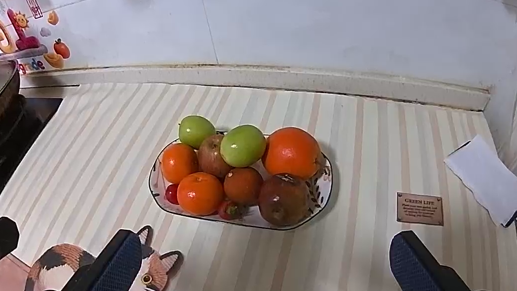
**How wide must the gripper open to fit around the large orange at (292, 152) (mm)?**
75 mm

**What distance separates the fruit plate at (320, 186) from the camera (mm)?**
430 mm

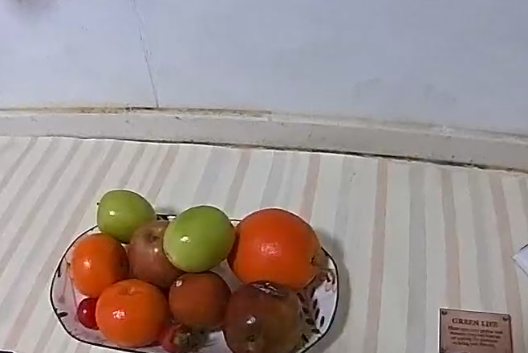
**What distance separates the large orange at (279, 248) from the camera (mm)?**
414 mm

